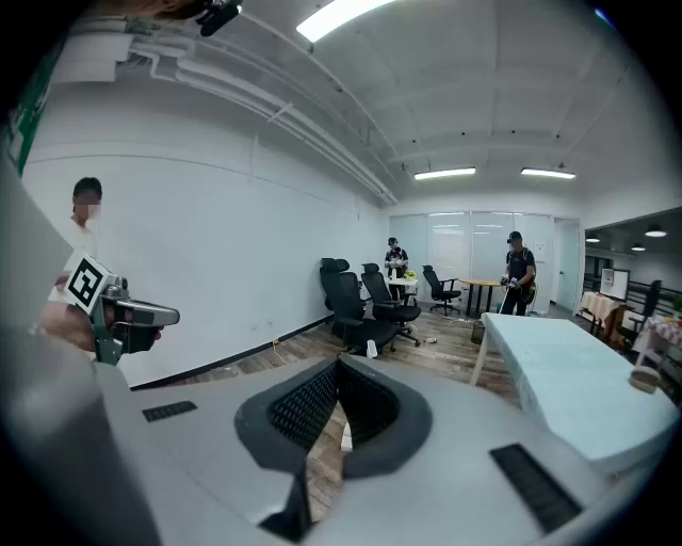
* **depth order the point at (477, 278) vs the point at (375, 333) - farther:** The point at (477, 278).
* **camera-to-point at (209, 202) distance:** 1.24 m.
* **depth reading for the point at (431, 148):** 2.54 m.
* **viewer distance to the point at (252, 201):** 1.60 m.
* **the point at (287, 253) depth:** 2.07 m.
* **the point at (342, 192) observed depth:** 2.94 m.
* **the point at (375, 333) to the point at (287, 253) dist:** 1.48 m.
